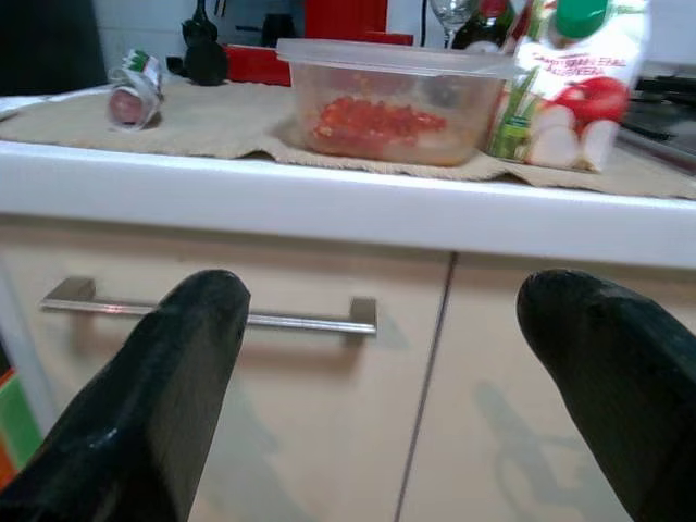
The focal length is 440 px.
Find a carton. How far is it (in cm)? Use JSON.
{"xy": [566, 92], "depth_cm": 25.3}
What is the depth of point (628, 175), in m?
0.273
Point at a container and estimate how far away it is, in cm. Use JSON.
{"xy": [393, 98], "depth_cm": 24.0}
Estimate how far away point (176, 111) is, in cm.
35.2
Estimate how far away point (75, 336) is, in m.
0.313
